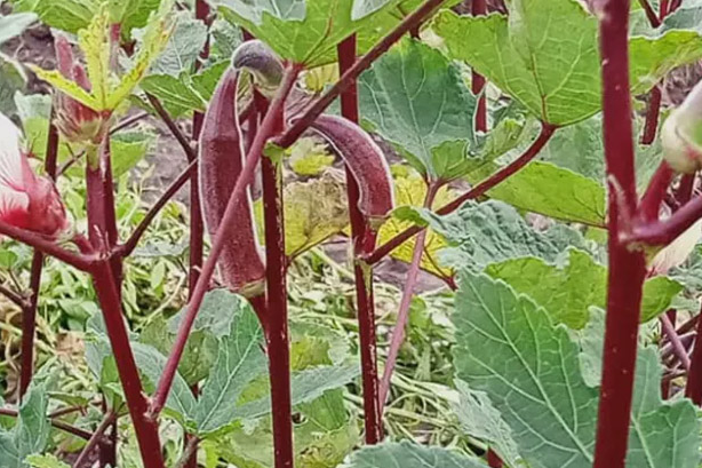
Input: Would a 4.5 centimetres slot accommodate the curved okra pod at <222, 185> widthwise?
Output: Yes.
